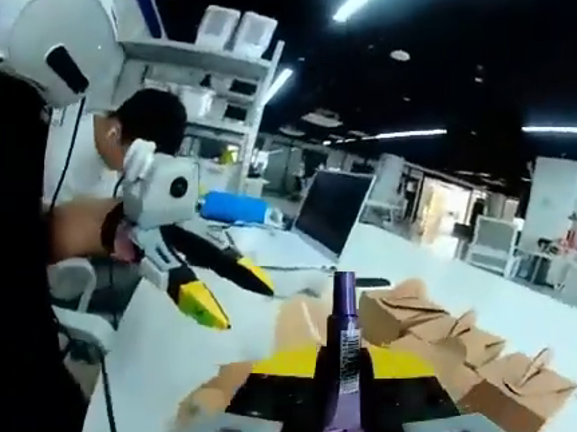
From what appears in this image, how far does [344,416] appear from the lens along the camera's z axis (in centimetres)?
10.2

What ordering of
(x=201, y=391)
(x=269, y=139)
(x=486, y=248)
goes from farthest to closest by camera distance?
1. (x=269, y=139)
2. (x=486, y=248)
3. (x=201, y=391)

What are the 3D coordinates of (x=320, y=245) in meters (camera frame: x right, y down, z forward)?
(0.091, 0.085, 0.805)

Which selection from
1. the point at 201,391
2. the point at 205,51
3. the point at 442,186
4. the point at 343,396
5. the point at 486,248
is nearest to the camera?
the point at 343,396

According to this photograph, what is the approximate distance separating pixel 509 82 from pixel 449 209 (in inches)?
116.99

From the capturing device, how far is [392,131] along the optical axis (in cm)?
507.2

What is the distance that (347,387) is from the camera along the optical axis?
10.3 centimetres

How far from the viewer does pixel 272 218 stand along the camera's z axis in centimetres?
133.5

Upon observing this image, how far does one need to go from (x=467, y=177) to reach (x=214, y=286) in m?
5.390

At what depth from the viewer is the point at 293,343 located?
230 mm

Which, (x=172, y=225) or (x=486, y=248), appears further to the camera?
(x=486, y=248)

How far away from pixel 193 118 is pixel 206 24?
79.0cm

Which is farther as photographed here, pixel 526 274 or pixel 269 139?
pixel 269 139

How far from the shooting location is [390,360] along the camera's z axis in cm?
8.7

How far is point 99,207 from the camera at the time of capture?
0.296 metres

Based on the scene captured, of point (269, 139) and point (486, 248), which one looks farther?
point (269, 139)

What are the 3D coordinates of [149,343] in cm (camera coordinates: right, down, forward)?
(-17.9, 15.3, 29.4)

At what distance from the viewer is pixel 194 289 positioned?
0.726 feet

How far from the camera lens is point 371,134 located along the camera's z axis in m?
5.115

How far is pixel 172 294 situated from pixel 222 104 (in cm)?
330.8

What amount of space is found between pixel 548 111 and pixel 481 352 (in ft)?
12.695

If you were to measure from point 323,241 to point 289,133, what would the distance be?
5.225m

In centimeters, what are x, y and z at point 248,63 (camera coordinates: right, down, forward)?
(-36.5, -119.7, 200.1)
